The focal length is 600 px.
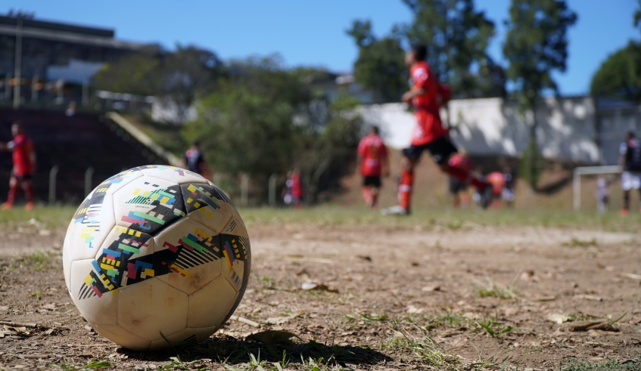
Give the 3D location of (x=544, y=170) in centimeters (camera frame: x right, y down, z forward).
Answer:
(1308, -88, 3478)

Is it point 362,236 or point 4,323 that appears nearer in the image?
point 4,323

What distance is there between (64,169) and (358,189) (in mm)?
16997

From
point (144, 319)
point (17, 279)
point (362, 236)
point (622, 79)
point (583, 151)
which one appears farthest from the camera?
point (622, 79)

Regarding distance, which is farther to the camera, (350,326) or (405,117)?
(405,117)

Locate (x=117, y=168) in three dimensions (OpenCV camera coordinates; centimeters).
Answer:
(-1095, -90, 3216)

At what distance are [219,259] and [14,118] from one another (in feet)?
125

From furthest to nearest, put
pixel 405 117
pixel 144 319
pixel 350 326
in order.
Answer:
pixel 405 117 → pixel 350 326 → pixel 144 319

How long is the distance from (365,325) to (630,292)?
7.83ft

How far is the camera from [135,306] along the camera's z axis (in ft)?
8.27

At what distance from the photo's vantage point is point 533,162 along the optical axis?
109 ft

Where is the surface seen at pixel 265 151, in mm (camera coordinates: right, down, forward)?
(-3261, -2011, 35156)

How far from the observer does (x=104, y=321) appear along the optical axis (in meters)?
2.58

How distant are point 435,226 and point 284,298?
210 inches

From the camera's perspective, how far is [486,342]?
3.16 metres

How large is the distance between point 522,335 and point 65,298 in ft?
8.92

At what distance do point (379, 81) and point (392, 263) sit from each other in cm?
3707

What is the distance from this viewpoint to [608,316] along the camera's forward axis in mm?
3672

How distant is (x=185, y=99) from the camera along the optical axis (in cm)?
4688

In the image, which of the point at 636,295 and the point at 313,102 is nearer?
the point at 636,295

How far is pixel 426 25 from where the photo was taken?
130 ft

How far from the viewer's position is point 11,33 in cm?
4278

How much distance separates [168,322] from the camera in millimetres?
2586
